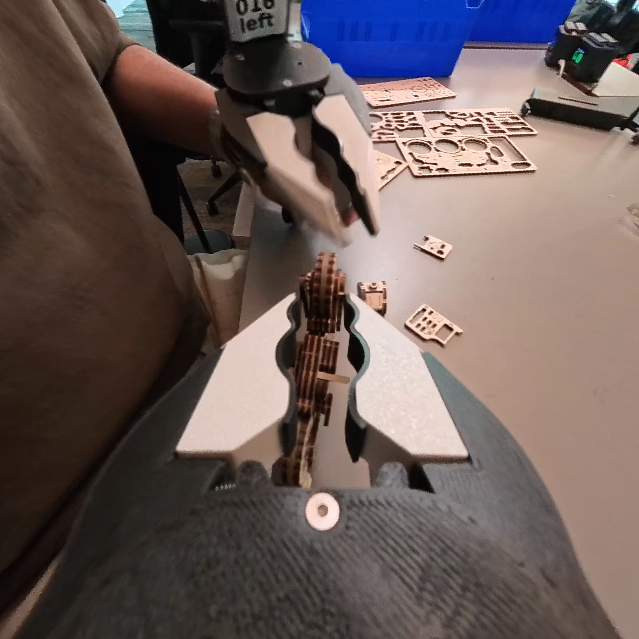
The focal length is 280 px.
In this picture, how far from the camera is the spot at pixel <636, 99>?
Roughly 49.5 cm

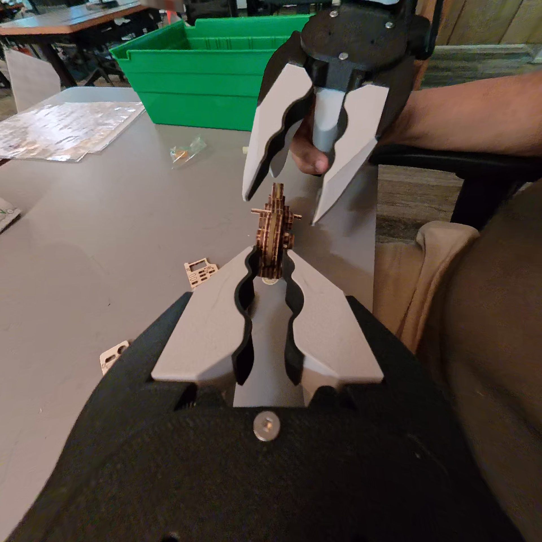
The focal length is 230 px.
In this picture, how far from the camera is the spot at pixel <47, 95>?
Roughly 181.7 cm

